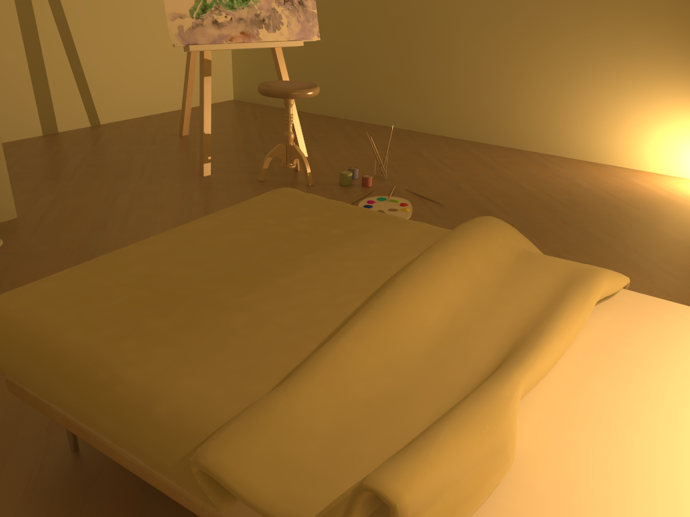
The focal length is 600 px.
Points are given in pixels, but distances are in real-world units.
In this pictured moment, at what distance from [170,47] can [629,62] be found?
358cm

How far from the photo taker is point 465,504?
0.85m

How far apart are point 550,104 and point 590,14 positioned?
617 mm

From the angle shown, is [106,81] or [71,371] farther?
[106,81]

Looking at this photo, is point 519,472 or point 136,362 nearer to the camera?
point 519,472

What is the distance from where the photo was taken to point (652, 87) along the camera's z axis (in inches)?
151

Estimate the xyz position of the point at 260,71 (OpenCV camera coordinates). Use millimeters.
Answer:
(-788, -1742, 5568)

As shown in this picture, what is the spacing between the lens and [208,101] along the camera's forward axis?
11.6 ft

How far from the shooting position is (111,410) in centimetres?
106

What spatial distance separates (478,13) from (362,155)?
134cm

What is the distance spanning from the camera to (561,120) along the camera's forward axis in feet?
13.9

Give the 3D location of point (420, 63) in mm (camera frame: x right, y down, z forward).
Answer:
(587, -1524, 4668)

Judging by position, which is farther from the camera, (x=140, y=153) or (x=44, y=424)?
(x=140, y=153)

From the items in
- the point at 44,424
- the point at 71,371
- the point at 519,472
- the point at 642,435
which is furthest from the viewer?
the point at 44,424

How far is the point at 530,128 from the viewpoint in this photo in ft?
14.3

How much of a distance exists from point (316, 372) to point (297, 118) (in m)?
3.15

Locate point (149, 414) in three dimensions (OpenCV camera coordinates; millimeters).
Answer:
(-336, 268, 1028)

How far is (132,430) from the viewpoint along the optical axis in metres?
1.03

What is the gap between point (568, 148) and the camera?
4265 mm

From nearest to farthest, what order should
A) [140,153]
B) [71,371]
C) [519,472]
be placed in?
1. [519,472]
2. [71,371]
3. [140,153]

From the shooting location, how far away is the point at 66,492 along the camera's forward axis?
4.53ft

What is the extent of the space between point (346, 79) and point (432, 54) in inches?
32.9

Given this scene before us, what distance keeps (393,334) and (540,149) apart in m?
3.59
